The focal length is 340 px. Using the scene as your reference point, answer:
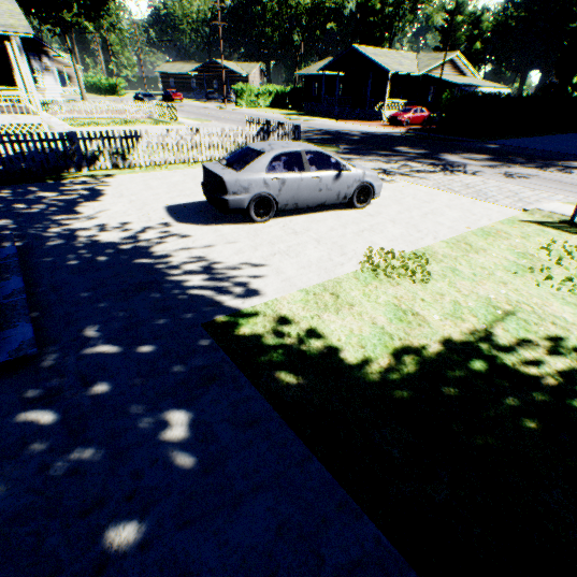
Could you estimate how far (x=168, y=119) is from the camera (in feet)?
101

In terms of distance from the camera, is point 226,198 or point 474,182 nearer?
point 226,198

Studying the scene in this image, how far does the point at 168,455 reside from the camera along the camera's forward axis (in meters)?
3.05

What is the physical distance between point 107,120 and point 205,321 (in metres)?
31.0

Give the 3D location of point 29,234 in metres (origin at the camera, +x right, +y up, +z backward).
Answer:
(-5.43, 1.11, -7.59)

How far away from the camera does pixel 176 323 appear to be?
4.81 metres

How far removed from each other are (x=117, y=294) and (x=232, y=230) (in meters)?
3.26

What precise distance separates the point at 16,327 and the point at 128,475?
2767 millimetres

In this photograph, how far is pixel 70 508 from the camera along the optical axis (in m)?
2.65

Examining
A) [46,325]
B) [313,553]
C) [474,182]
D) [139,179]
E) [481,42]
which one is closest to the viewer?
[313,553]

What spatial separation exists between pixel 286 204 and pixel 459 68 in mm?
44319

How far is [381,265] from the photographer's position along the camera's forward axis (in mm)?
6450

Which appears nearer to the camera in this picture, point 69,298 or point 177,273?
point 69,298

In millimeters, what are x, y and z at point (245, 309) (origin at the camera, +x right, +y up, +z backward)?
(-630, -331, -5150)

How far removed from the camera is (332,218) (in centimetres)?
898

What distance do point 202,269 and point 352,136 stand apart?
2219 centimetres

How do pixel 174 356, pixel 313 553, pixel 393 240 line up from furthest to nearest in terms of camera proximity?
1. pixel 393 240
2. pixel 174 356
3. pixel 313 553

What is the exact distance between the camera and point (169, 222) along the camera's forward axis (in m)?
8.42

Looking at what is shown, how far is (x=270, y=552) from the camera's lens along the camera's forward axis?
236 centimetres

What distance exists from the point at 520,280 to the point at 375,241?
2.91 m

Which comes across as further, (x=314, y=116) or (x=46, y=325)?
(x=314, y=116)

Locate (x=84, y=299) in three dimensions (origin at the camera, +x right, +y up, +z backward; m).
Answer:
(-3.08, -0.18, -5.35)

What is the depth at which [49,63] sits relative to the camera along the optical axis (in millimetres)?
34046
